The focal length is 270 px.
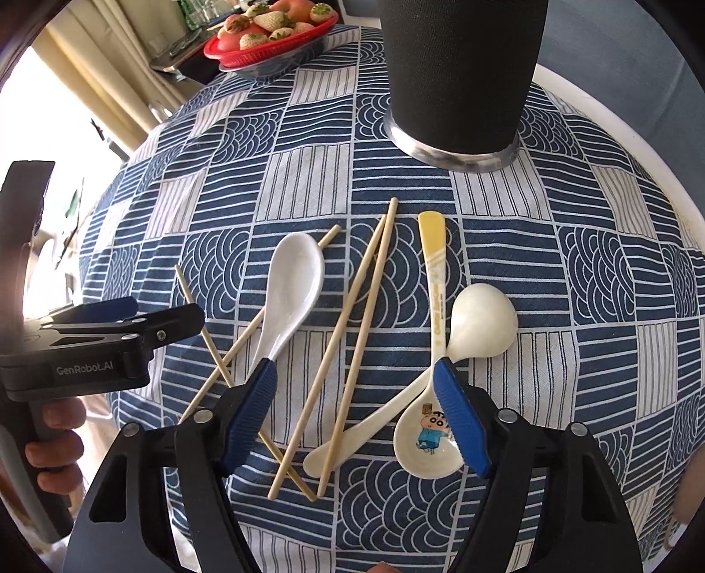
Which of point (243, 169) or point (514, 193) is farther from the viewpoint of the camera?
point (243, 169)

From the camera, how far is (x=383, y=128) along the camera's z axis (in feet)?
0.65

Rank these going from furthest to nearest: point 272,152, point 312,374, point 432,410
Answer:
1. point 272,152
2. point 312,374
3. point 432,410

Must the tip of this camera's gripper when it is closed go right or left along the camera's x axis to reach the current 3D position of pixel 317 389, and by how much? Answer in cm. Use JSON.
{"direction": "left", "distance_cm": 2.0}

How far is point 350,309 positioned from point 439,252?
6.0 centimetres

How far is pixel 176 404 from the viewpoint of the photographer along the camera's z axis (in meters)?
0.16

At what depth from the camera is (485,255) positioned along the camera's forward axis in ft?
0.50

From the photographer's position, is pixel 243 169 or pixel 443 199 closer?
pixel 443 199

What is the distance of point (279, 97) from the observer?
24.1 centimetres

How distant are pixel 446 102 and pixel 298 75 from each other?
8.54 inches

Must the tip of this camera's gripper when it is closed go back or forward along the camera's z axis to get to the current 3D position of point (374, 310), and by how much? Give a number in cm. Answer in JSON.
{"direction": "forward", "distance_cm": 2.7}

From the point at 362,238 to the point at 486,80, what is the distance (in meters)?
0.13

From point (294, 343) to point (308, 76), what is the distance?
0.30 metres

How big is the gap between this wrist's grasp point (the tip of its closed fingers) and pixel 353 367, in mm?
15

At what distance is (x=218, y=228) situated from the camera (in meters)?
0.20

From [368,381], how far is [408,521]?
95 mm

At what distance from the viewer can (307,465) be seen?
5.20 inches

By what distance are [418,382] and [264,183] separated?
186mm

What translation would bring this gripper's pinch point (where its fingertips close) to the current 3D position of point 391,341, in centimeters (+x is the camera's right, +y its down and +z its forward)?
(2.1, -0.9, 2.1)

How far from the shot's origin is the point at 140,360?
3.02 inches

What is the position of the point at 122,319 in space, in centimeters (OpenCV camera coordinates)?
(-19.0, 2.2, 16.4)

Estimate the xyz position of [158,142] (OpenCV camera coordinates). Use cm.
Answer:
(-28.4, -22.2, 27.7)

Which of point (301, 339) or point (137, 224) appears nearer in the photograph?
point (301, 339)

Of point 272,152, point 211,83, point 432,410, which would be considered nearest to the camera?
point 432,410

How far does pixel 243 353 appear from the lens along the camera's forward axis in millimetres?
164

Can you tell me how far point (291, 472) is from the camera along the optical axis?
0.433 ft

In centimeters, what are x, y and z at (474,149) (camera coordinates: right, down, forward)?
(8.7, -10.2, 15.9)
